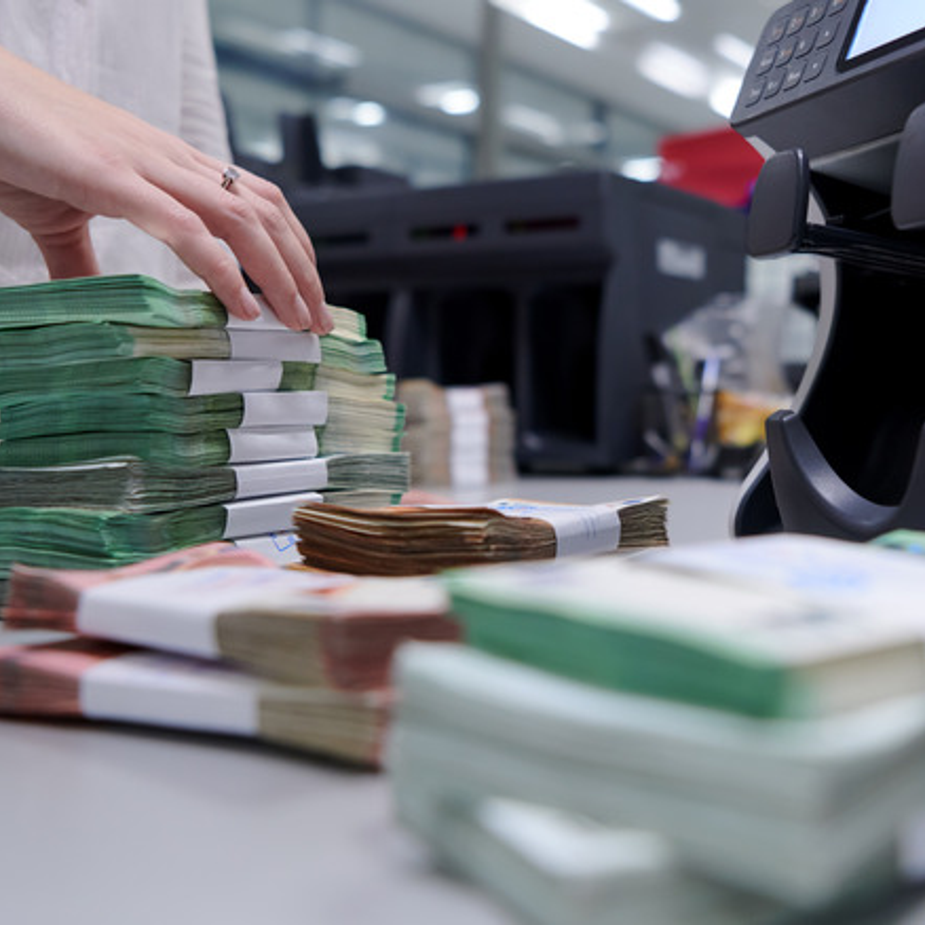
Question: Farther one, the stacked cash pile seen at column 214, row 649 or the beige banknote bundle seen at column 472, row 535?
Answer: The beige banknote bundle.

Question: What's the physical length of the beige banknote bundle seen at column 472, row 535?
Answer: Approx. 5.5 inches.

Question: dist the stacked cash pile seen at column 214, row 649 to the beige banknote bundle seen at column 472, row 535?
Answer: Approx. 5.7 inches.

